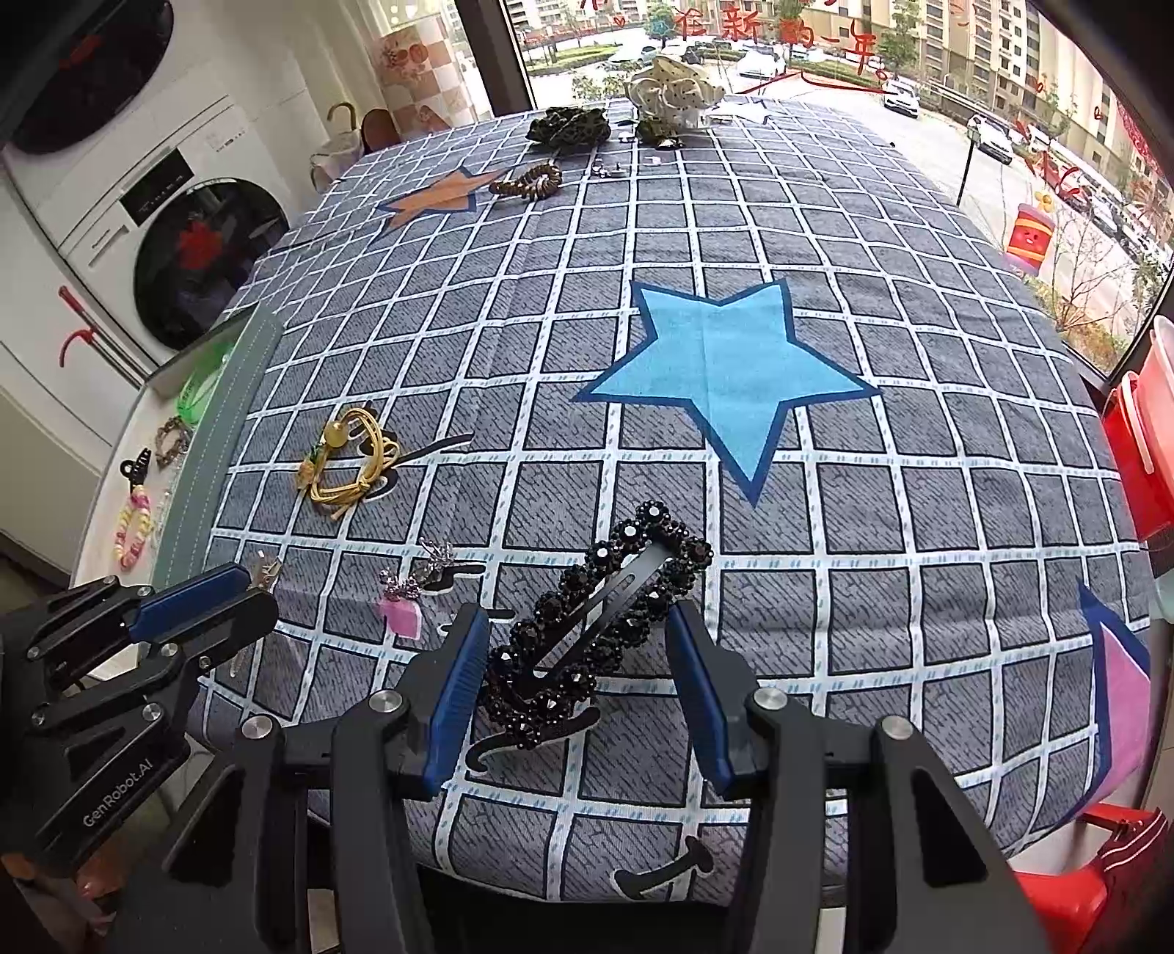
[request] If a person carried the black beaded hair clip to the pink tag, would they be moving it farther from the camera or closer to the camera?
[reply] farther
[request] Would the gripper, opening to 0.5 in, be too small for the black beaded hair clip? Yes or no?
[reply] yes
[request] Should the pink tag be slid right or left to be centred horizontally, assuming the camera doesn't move?
[reply] right
